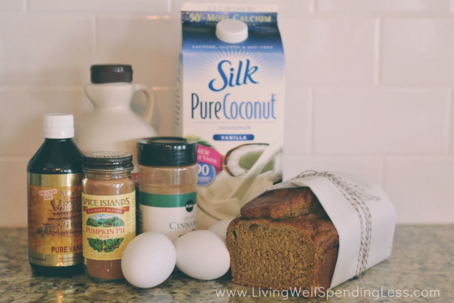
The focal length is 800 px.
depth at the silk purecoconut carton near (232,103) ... 74.5 cm
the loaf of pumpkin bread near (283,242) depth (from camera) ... 66.4 cm
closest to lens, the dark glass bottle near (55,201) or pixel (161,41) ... The dark glass bottle near (55,201)
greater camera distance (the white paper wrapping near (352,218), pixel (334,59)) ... Pixel (334,59)
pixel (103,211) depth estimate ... 66.7 cm
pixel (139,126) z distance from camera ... 73.4 cm
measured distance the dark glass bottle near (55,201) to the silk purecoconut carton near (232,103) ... 18.5 cm
